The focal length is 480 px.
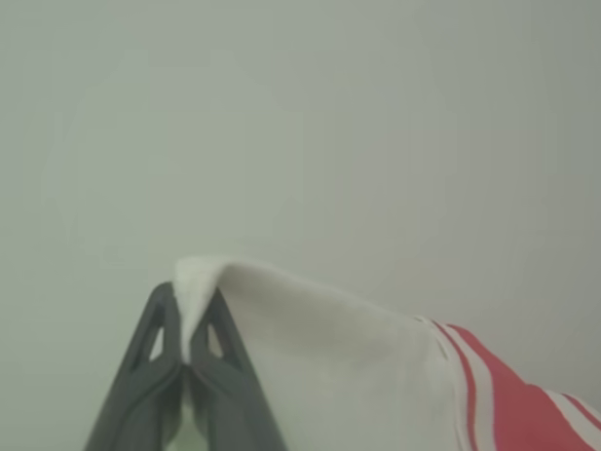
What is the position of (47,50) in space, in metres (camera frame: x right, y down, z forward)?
(-0.142, -0.101, 0.255)

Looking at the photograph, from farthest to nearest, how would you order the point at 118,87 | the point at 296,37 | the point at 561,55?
1. the point at 561,55
2. the point at 296,37
3. the point at 118,87

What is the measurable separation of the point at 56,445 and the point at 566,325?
28.0cm

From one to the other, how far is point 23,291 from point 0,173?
7.1 cm

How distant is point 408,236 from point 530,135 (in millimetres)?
130

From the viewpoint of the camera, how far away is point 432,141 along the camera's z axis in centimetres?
33.5

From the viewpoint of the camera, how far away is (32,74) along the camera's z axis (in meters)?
0.251

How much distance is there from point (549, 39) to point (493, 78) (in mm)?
55

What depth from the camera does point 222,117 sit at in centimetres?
29.0

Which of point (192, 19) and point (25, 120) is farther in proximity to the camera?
point (192, 19)

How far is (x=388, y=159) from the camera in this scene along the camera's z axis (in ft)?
1.060

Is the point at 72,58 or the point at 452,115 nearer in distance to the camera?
the point at 72,58

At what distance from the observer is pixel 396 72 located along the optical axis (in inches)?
13.37

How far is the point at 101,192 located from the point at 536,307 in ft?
0.807

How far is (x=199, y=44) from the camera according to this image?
29.1 centimetres

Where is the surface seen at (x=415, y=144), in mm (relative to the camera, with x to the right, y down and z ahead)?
(72, -52, 331)

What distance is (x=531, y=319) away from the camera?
0.275 meters

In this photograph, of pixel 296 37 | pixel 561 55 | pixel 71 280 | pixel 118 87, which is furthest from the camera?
pixel 561 55

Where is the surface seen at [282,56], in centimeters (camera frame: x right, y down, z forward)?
(-1.2, -10.7, 31.3)

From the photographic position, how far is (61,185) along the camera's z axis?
25.3 cm

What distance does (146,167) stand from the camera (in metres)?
0.271

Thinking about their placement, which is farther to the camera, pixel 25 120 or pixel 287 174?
pixel 287 174

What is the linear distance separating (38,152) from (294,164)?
0.151 meters
